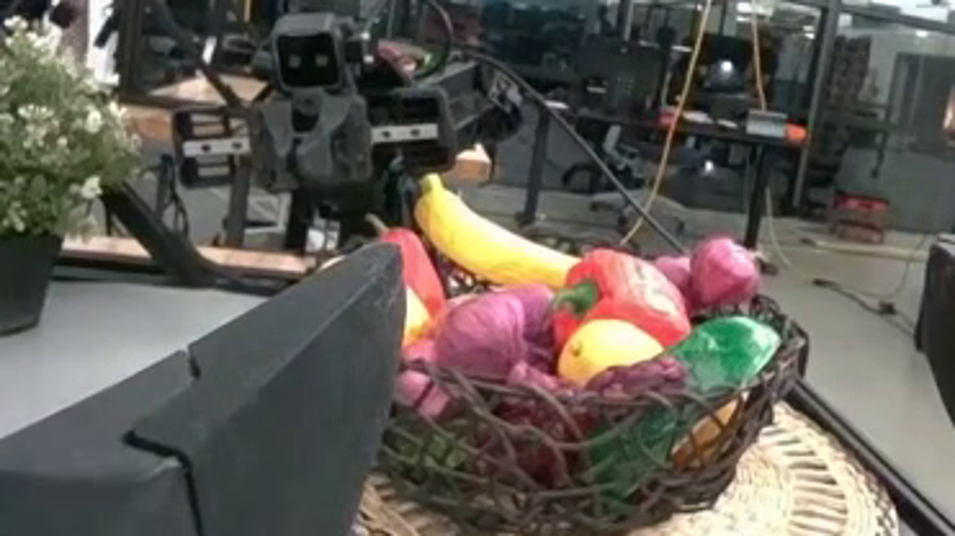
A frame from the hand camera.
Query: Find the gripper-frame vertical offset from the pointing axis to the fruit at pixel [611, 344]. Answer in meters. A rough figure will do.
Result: 0.21 m down
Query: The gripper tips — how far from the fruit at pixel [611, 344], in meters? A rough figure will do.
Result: 0.36 m
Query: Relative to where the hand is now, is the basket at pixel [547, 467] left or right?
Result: left
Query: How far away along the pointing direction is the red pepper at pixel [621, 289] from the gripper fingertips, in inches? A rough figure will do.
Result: 14 in
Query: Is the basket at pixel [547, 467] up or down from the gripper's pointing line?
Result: down
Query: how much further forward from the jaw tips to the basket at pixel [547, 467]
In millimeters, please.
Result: 225 mm
